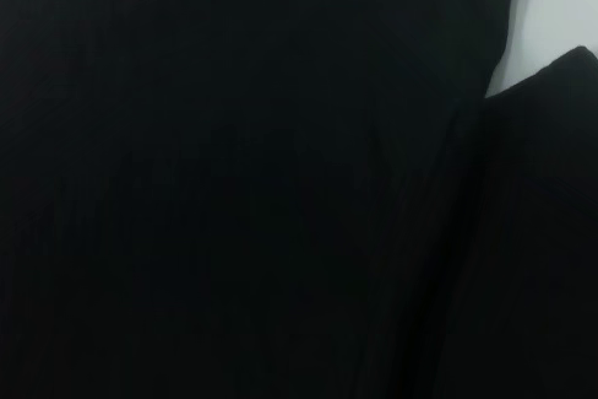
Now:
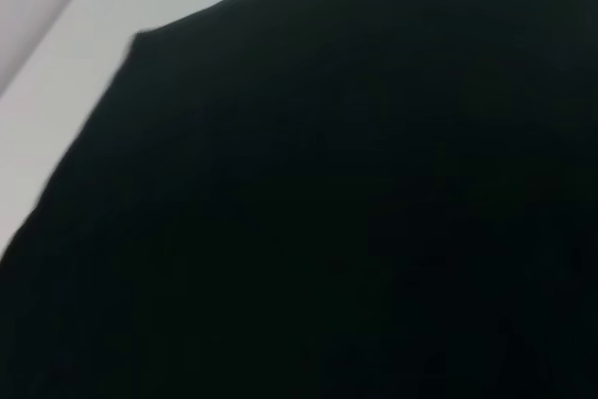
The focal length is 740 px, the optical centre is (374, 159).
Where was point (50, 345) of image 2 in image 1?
out of view
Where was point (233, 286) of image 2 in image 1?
[114, 91]
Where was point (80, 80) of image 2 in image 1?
out of view
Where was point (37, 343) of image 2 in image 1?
out of view
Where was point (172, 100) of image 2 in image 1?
out of view
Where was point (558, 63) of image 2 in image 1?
out of view
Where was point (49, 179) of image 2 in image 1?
out of view
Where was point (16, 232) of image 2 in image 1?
out of view
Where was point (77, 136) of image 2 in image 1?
out of view
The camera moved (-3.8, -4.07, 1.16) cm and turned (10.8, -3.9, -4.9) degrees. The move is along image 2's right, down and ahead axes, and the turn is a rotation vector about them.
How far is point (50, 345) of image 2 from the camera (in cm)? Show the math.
In image 1: out of view, so can't triangulate
Estimated depth ≈ 47.9 cm
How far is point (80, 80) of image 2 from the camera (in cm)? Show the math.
In image 1: out of view, so can't triangulate
Estimated depth ≈ 78.9 cm
